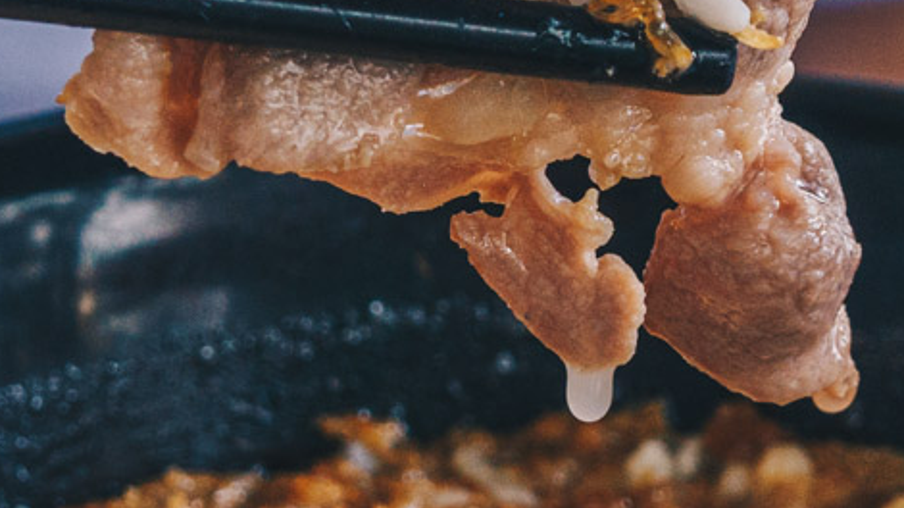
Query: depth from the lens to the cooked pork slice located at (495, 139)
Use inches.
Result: 8 in
